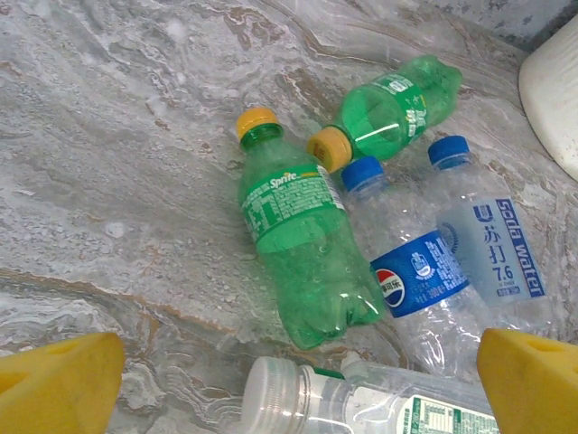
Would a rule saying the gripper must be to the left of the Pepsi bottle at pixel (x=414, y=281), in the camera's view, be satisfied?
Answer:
yes
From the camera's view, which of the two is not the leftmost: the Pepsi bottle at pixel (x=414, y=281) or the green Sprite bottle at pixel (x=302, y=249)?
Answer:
the Pepsi bottle
